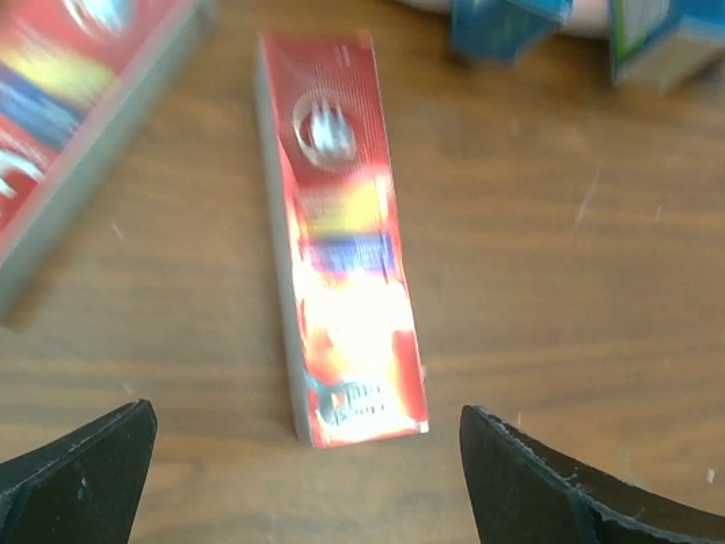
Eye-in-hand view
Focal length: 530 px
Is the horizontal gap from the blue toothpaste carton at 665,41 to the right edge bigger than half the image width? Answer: no
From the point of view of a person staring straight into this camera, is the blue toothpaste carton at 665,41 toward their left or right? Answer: left
